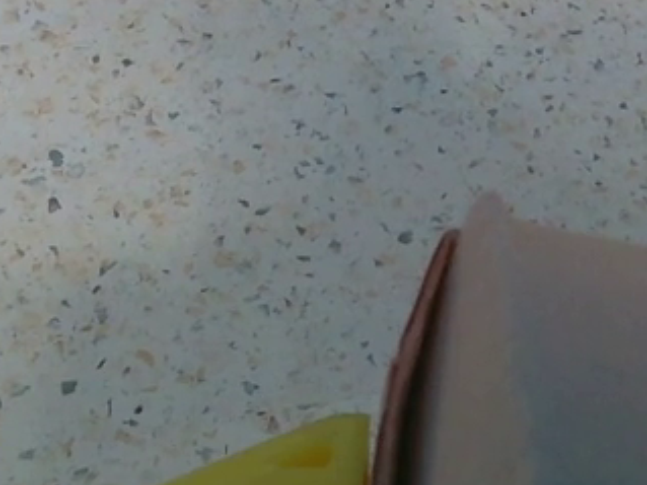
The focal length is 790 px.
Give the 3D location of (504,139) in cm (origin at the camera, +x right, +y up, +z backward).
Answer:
(4.3, 2.5, -18.5)

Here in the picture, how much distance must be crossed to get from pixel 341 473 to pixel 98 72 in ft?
0.46

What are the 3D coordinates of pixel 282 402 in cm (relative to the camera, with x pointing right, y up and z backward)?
(-0.8, -3.1, -15.8)

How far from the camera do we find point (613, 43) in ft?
0.65

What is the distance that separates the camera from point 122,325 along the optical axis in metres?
0.16

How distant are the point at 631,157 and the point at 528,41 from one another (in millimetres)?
41

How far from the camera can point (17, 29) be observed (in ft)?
0.64

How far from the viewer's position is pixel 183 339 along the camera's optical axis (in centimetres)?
16.3

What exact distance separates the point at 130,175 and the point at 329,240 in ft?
0.15

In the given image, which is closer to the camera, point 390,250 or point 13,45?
point 390,250

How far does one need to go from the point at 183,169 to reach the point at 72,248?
1.14 inches

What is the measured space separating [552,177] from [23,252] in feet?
0.39

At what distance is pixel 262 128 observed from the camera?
0.605ft

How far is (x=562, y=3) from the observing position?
0.20m

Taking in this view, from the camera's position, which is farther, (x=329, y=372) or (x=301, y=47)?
(x=301, y=47)

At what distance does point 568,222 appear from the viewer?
0.18 m

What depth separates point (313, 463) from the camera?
8.2 cm

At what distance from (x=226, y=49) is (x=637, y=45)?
107 millimetres

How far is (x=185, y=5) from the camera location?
0.20m

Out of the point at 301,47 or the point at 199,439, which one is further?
the point at 301,47

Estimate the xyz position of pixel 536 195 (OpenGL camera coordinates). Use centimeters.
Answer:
(4.9, 1.1, -17.9)
